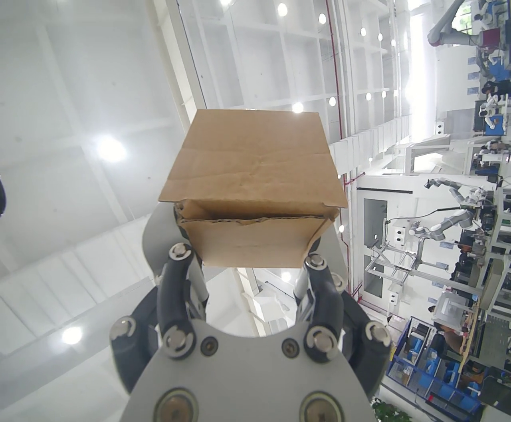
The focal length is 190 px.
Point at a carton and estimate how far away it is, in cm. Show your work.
Location: (251, 188)
Edges: (163, 186), (343, 190)
Apparent span = sqrt((343 - 163)^2 + (190 - 186)^2) = 180 px
Physical span: about 8.3 cm
Depth = focal length * physical span / apparent span = 190 * 8.3 / 180 = 8.8 cm
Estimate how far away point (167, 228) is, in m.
0.09
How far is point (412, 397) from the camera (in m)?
3.37
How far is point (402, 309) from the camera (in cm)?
481.0
